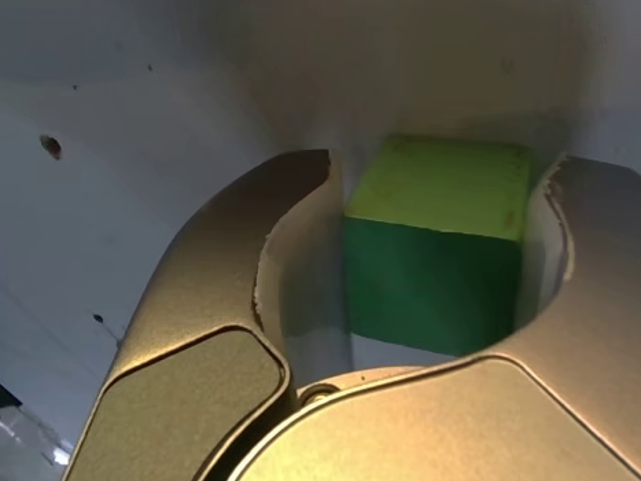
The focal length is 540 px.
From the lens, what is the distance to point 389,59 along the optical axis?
5.31 inches

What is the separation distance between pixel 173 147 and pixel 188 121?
1.4 centimetres

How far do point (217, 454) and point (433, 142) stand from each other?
0.103 m

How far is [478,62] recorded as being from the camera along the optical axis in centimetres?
12.7

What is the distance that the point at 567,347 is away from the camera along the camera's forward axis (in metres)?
0.063

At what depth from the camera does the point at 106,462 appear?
0.211ft

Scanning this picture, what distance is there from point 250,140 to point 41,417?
0.321m

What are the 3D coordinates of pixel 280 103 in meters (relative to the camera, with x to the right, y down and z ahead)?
(-0.012, -0.040, 0.156)

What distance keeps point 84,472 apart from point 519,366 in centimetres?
5.2

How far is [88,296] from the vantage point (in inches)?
10.53

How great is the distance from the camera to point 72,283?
0.266 meters

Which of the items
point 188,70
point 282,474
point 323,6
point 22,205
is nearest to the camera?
point 282,474

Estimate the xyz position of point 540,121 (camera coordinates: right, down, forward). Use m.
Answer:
(0.055, -0.030, 0.131)

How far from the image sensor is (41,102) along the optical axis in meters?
0.192

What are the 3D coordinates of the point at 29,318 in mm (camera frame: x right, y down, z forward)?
(-162, 43, 306)

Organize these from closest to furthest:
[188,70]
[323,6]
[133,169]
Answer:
1. [323,6]
2. [188,70]
3. [133,169]

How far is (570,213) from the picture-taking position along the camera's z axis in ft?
0.267

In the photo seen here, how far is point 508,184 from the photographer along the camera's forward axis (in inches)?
4.63

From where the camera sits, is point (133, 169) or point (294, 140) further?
point (133, 169)

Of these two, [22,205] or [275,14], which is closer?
[275,14]

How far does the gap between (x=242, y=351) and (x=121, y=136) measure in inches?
5.48

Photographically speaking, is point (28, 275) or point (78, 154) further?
point (28, 275)

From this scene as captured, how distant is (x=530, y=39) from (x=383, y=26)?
0.035m
